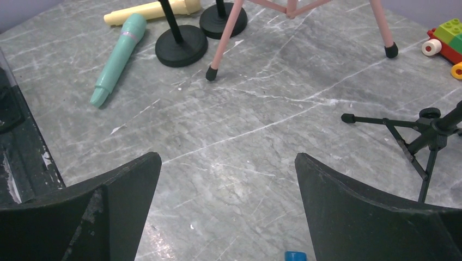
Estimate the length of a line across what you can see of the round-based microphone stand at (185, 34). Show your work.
Physical size: about 9.8 cm
Opposite edges: (163, 33), (206, 36)
Size in the image = sqrt((206 - 163)^2 + (36 - 33)^2) = 43 px
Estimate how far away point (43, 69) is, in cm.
53.6
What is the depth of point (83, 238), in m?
0.078
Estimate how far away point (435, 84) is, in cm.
40.5
